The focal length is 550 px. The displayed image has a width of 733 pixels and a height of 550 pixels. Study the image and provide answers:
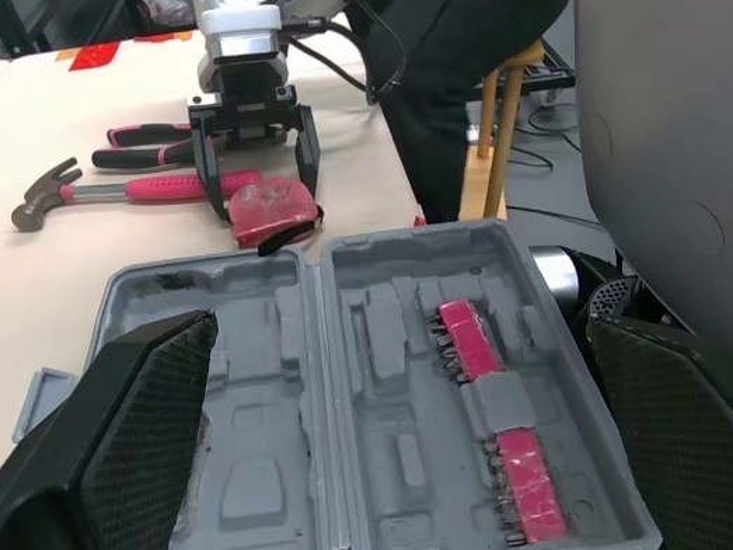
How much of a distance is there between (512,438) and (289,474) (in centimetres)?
10.0

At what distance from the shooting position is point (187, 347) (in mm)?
86

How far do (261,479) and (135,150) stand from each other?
30.1cm

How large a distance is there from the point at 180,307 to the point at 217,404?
76 mm

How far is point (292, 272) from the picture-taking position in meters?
0.334

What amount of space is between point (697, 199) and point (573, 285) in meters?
0.205

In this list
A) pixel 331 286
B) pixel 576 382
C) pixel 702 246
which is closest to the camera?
pixel 702 246

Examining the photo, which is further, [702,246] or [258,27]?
[258,27]

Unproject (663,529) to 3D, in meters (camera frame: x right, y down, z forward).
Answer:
(0.044, 0.037, 0.081)

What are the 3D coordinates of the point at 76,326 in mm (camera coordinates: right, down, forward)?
(-170, 30, 319)

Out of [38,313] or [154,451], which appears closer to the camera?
[154,451]

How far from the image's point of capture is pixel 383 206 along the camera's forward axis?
38.1 centimetres

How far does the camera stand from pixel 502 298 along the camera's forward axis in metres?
0.311

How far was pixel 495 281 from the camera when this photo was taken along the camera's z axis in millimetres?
320

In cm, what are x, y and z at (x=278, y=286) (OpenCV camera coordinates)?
(-5.1, 0.7, 32.4)

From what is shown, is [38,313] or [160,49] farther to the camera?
[160,49]

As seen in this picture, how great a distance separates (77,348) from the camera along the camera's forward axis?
0.306 m

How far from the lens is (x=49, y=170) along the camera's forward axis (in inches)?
17.43

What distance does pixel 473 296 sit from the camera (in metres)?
0.308

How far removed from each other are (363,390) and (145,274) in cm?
15.6

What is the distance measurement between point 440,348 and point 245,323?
10.7 cm

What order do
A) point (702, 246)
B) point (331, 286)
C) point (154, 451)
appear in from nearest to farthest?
point (154, 451)
point (702, 246)
point (331, 286)

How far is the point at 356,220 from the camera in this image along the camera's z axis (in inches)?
14.68
